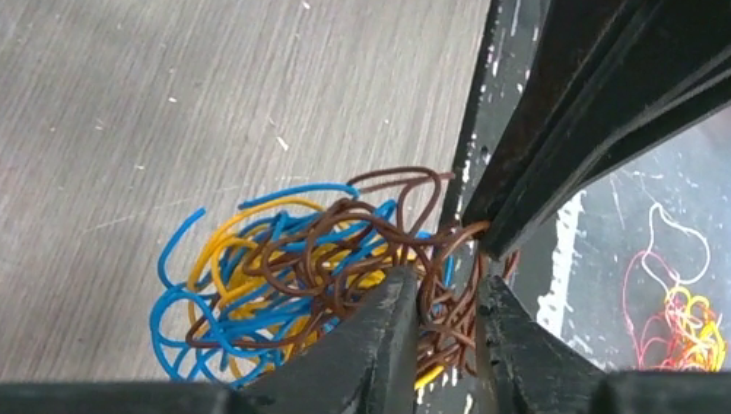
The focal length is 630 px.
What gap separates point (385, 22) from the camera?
0.382 meters

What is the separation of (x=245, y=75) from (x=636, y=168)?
1.253 ft

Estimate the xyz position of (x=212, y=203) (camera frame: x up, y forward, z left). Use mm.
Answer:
(2, 305, 69)

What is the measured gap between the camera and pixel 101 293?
273 mm

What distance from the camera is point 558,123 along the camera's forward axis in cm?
12.3

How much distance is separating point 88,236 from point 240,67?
107 millimetres

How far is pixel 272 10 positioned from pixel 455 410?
0.255 metres

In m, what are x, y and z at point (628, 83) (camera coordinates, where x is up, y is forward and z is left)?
(0.023, 0.111, -0.048)

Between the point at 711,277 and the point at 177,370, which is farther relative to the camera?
the point at 711,277

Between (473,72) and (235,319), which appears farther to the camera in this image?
(473,72)

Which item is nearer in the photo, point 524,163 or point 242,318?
point 524,163

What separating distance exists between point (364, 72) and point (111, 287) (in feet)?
0.585

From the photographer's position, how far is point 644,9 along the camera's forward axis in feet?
0.348

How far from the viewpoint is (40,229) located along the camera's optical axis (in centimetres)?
26.2

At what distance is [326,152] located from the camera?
34.7cm

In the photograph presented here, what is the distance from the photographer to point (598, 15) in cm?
10.9

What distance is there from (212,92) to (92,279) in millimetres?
99

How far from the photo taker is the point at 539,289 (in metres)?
0.444

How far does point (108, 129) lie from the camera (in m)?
0.281

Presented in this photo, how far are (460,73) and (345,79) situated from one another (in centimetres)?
9.7

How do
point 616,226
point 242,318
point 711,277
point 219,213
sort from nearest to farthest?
point 242,318 → point 219,213 → point 616,226 → point 711,277

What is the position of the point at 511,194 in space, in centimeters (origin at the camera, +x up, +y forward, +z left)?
(0.3, 13.5, -3.2)

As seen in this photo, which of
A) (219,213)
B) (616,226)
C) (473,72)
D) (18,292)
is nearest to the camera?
(18,292)
